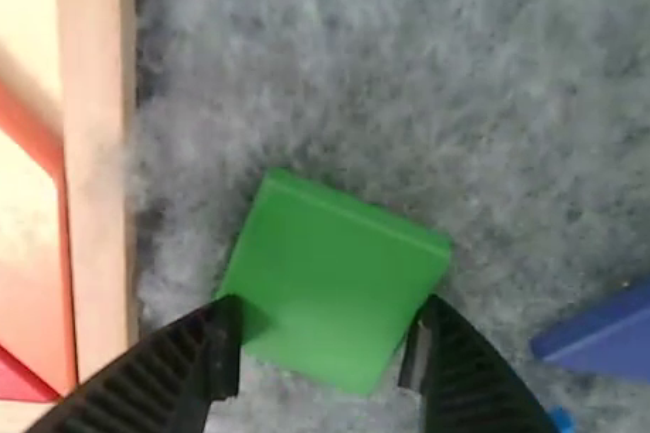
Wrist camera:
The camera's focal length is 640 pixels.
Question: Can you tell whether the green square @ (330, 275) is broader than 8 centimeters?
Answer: No.

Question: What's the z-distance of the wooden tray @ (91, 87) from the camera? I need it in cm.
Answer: 10.2 centimeters.

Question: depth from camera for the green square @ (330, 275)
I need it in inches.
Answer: 4.6 inches.

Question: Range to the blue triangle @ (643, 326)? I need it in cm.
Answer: 11.6 centimeters.

